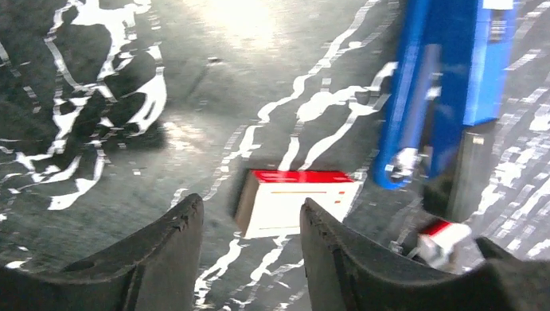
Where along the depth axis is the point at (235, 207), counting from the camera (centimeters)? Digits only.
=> 20
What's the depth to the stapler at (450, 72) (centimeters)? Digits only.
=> 18
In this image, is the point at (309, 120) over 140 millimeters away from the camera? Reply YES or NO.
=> YES
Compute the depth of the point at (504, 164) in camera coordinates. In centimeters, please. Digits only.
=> 33
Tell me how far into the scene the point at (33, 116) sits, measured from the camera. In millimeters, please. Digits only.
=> 129
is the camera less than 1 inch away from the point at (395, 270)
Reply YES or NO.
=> NO
